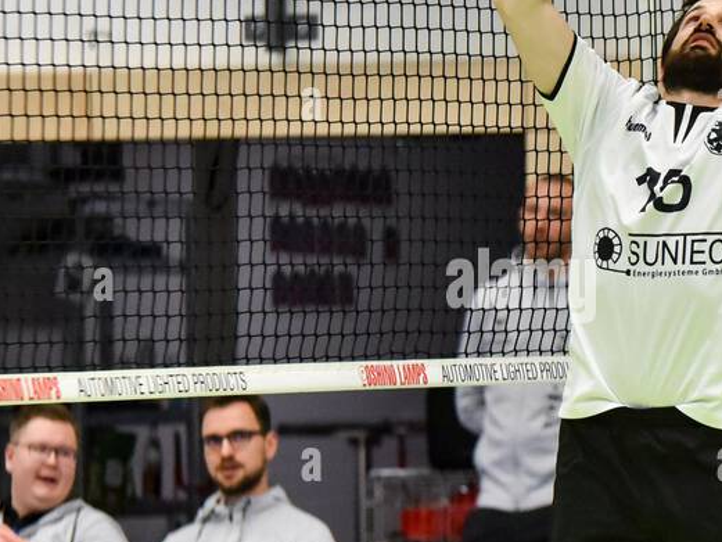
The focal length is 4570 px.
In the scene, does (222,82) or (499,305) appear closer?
(499,305)

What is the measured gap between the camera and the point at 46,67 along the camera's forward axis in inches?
745

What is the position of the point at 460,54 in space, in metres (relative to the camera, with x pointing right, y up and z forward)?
(0.37, 0.79, 16.78)

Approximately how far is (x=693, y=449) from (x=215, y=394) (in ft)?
6.56

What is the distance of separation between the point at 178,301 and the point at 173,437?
2.07ft

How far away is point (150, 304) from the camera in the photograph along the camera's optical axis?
2114cm

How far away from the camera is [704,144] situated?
34.6ft

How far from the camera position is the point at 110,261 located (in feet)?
69.0

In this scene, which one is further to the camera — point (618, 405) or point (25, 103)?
point (25, 103)

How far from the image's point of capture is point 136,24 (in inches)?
736

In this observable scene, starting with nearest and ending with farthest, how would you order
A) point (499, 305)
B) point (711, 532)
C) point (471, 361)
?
point (711, 532)
point (471, 361)
point (499, 305)

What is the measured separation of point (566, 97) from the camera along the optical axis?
10756mm

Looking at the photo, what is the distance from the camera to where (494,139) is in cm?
1997

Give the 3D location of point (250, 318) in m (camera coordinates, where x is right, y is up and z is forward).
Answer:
(-0.46, -0.20, 19.01)

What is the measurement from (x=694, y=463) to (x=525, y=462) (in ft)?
22.5

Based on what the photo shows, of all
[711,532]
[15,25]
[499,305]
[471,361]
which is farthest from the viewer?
[15,25]

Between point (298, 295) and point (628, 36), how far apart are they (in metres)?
5.41

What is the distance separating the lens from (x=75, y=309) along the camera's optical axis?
20181 millimetres

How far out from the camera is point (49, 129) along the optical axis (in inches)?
738

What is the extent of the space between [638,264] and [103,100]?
8.71 meters

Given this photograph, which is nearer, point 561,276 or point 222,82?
point 561,276

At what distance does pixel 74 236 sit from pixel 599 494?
10400 mm

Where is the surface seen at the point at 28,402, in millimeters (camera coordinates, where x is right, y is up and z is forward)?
(-844, -334, 11626)
